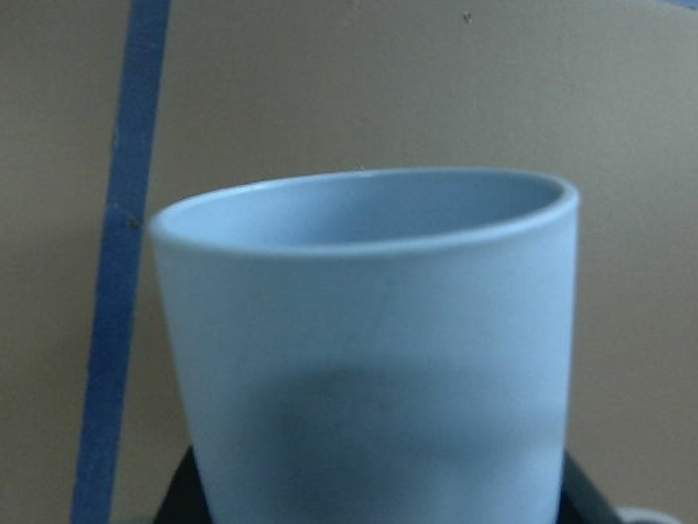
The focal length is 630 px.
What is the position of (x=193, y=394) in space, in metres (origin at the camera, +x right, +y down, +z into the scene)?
(-0.033, 0.028, 0.135)

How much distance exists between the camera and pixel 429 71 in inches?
7.11

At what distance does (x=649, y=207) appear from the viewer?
0.675 feet

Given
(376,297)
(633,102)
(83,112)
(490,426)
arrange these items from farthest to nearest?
(633,102) > (83,112) > (490,426) > (376,297)

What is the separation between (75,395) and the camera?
0.530ft

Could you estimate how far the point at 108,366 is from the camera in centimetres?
16.3

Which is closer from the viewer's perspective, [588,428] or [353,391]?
[353,391]

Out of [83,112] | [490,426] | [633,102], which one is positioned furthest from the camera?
[633,102]

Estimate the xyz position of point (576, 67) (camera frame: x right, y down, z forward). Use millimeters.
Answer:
(70, -60, 194)

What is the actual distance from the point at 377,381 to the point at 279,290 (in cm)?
2.4

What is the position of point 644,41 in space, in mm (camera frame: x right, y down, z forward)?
(94, -70, 200)

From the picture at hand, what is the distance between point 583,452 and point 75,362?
0.512 ft

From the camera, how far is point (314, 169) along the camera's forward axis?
17.4cm

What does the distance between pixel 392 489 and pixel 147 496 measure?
83mm

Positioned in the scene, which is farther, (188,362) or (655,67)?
(655,67)

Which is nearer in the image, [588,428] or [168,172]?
[168,172]

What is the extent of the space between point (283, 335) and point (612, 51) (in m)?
0.150

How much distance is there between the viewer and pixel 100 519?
0.166 metres

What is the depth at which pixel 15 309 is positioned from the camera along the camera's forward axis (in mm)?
155

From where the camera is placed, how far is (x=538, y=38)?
0.189 metres

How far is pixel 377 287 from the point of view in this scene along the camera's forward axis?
10.7 cm

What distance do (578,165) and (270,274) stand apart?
126mm

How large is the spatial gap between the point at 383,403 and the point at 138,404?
8.2cm
